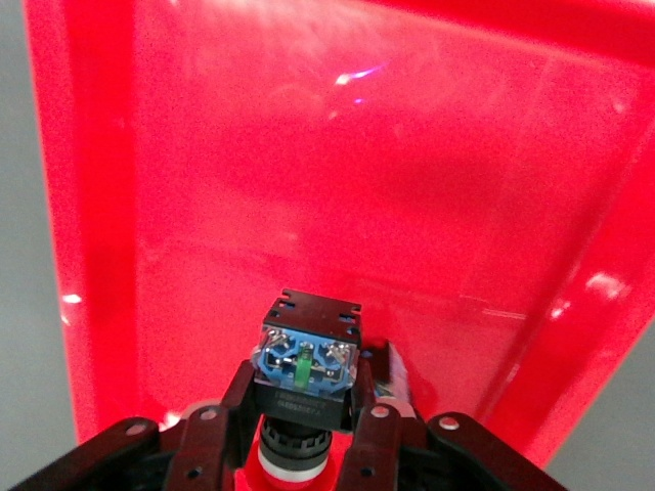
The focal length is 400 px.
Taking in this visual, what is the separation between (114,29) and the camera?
0.522ft

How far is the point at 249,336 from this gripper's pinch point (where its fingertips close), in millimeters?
77

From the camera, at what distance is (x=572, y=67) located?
154 mm

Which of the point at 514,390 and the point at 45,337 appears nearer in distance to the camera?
the point at 514,390

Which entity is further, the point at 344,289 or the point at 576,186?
the point at 344,289

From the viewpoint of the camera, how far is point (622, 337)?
17.4cm

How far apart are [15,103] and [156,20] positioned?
82 millimetres

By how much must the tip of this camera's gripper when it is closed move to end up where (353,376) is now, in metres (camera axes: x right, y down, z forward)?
(0.018, -0.019, -0.029)

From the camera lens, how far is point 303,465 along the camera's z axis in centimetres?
14.7

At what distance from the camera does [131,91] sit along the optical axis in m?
0.174

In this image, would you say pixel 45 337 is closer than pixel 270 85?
No

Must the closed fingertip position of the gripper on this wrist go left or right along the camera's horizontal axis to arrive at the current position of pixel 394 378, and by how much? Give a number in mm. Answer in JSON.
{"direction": "right", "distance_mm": 43}

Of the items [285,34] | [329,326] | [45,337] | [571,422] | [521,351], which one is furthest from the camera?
[45,337]

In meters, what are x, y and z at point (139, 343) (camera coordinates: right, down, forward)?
(-0.117, 0.057, 0.241)

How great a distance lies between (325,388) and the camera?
13.5 cm

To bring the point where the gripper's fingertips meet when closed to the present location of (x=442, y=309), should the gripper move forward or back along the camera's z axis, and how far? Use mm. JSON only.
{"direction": "forward", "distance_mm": 45}

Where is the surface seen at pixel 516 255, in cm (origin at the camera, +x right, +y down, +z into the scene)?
(9.0, 0.3, 19.1)

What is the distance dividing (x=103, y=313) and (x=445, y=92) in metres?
0.200

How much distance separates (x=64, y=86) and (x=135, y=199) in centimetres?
6.0

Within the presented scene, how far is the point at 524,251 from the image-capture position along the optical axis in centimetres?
19.0

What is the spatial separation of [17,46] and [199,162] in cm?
9.0

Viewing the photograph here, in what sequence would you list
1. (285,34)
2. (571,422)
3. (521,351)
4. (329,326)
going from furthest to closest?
(521,351) > (571,422) > (285,34) > (329,326)

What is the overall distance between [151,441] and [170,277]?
12.3cm

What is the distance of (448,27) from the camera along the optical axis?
15.3 cm

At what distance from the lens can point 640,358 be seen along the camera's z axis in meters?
0.212

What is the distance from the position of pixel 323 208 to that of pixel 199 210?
0.063 meters

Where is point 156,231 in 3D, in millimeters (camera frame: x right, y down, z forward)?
(-91, -10, 206)
